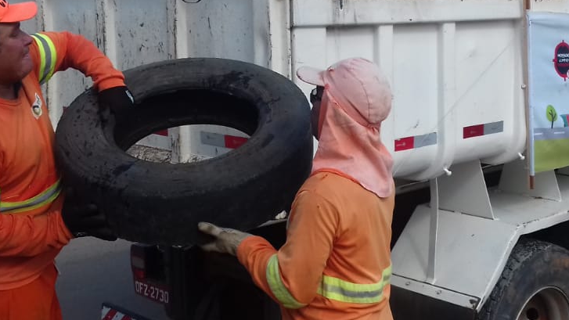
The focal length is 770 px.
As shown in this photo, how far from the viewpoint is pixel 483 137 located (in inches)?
137

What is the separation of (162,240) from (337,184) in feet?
2.02

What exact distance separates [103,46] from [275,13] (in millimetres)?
1304

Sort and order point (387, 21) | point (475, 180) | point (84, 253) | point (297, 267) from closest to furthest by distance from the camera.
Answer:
point (297, 267) < point (387, 21) < point (475, 180) < point (84, 253)

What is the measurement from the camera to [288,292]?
7.52ft

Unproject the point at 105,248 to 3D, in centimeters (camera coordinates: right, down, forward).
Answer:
(-154, 76, 682)

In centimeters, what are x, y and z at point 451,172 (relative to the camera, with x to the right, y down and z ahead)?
(79, 6, 364)

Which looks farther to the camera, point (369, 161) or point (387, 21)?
point (387, 21)

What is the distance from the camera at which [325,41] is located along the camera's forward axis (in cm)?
289

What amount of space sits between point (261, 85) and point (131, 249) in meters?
1.69

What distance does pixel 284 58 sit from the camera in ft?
9.26

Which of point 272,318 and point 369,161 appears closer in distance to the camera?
point 369,161

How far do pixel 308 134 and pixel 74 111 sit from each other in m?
0.84

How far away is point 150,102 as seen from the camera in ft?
9.96

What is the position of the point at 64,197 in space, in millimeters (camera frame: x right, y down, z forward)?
(-745, 126, 2677)

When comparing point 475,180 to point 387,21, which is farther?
point 475,180

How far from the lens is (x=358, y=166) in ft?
7.56

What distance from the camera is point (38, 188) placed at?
268 cm

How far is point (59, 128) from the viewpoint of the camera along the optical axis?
272 centimetres

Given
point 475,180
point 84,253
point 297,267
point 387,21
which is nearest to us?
point 297,267

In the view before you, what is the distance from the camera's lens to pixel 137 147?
3.66 metres

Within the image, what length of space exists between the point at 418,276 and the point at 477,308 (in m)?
0.35

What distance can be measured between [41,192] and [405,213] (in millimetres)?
1820
